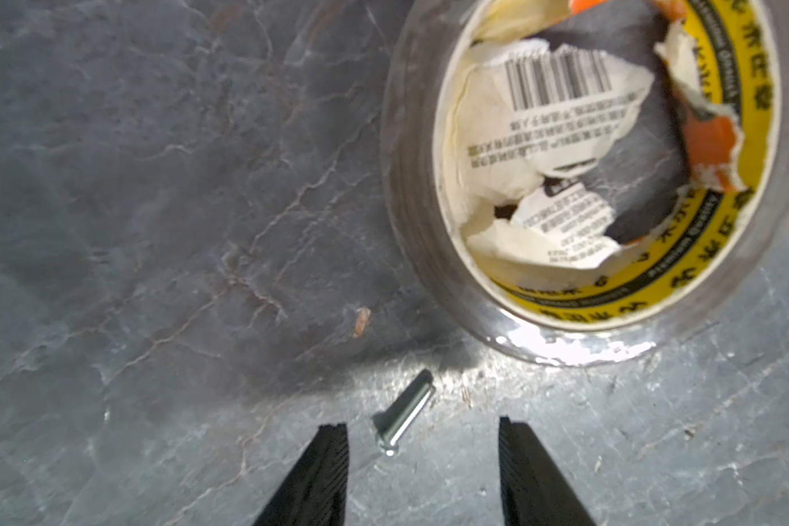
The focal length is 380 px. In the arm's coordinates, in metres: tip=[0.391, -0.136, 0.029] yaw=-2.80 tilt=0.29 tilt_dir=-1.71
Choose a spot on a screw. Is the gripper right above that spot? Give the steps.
Screw: pixel (395, 420)
Going straight down, the gripper lands at: (409, 403)
Error right in the image: about -0.004 m
Error up in the image: about -0.005 m
Image right, in the arm's axes = (cos(yaw), sin(yaw)) = (cos(-2.80), sin(-2.80)) = (-0.942, -0.335)
Image up, in the arm's axes = (-sin(yaw), cos(yaw)) = (0.335, -0.942)
Move = error right * image right + error up * image up = -0.004 * (-0.942, -0.335) + (-0.005) * (0.335, -0.942) = (0.002, 0.006) m
Target = tip + move = (0.391, -0.136) + (0.002, 0.006) = (0.393, -0.130) m
Distance to move = sqrt(0.002^2 + 0.006^2) = 0.006 m
Lined up (within 0.02 m)? 0.006 < 0.02, so yes
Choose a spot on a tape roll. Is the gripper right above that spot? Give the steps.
Tape roll: pixel (611, 316)
Going straight down, the gripper lands at: (409, 403)
Error right in the image: about 0.049 m
Error up in the image: about 0.030 m
Image right, in the arm's axes = (cos(yaw), sin(yaw)) = (cos(-2.80), sin(-2.80)) = (-0.942, -0.335)
Image up, in the arm's axes = (-sin(yaw), cos(yaw)) = (0.335, -0.942)
Move = error right * image right + error up * image up = 0.049 * (-0.942, -0.335) + 0.030 * (0.335, -0.942) = (-0.036, -0.045) m
Target = tip + move = (0.391, -0.136) + (-0.036, -0.045) = (0.355, -0.181) m
Distance to move = sqrt((-0.036)^2 + (-0.045)^2) = 0.058 m
Lined up (within 0.02 m)? 0.058 >= 0.02, so no
